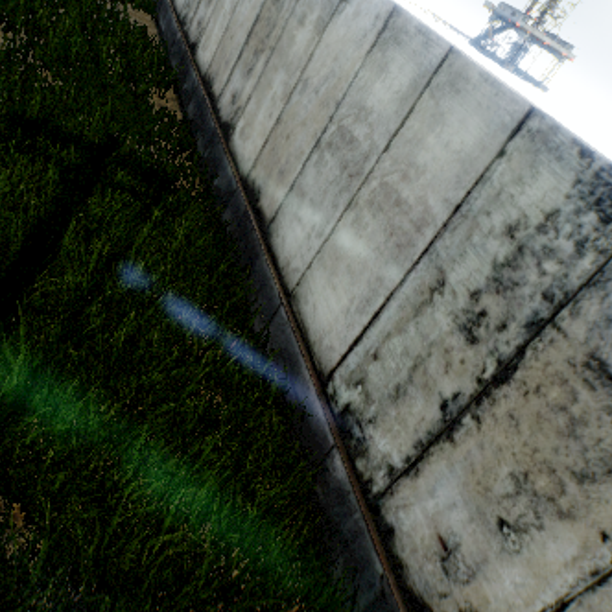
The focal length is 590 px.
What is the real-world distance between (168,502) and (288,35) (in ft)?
20.3

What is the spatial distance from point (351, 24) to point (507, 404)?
183 inches

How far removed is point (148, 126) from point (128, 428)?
6370mm

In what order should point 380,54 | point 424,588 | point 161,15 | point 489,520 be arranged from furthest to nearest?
1. point 161,15
2. point 380,54
3. point 424,588
4. point 489,520

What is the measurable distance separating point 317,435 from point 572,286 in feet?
8.71

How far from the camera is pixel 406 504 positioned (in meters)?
4.39

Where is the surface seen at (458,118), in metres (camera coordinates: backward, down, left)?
(-4.71, -1.51, -1.21)

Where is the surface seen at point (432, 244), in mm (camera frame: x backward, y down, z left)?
(-4682, -497, -990)

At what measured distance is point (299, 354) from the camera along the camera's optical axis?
591 cm

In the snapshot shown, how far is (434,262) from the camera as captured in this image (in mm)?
4627

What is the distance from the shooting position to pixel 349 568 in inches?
185

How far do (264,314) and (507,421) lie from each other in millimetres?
3431

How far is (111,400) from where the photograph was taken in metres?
5.07

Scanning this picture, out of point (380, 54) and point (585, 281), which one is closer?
point (585, 281)

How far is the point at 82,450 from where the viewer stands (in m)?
4.32

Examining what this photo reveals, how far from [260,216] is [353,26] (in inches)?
96.4

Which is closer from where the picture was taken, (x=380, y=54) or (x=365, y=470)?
(x=365, y=470)

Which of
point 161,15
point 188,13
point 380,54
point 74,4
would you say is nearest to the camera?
point 380,54

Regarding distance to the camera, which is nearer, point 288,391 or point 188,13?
point 288,391

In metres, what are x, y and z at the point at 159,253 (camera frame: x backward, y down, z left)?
(-6.84, -0.63, 1.73)

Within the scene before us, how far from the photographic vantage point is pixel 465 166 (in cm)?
454

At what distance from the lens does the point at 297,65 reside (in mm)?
7371

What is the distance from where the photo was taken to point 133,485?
4168mm
